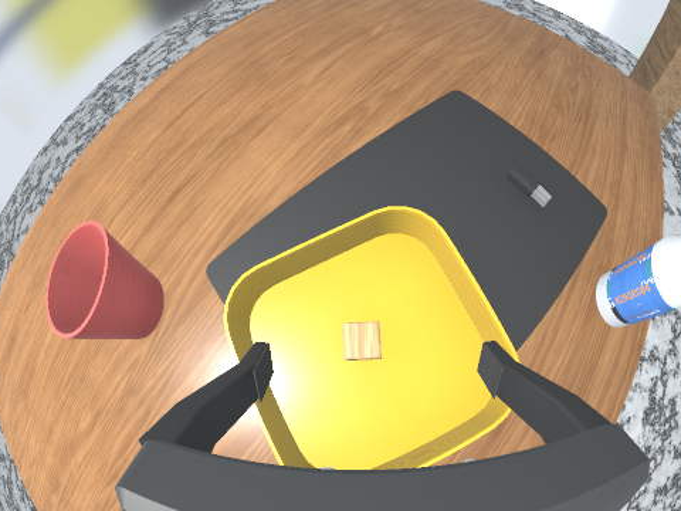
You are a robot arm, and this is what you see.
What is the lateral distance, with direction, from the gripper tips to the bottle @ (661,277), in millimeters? Probably 180 mm to the right.
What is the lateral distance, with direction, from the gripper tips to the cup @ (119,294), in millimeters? Probably 169 mm to the left.
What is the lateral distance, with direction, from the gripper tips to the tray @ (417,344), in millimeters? Probably 29 mm to the right.
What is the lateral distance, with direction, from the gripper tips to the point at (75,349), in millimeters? Probably 307 mm to the left.
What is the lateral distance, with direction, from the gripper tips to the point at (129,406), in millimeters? Probably 208 mm to the left.
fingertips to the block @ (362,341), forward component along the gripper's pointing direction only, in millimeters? Roughly 27 mm ahead of the tips.
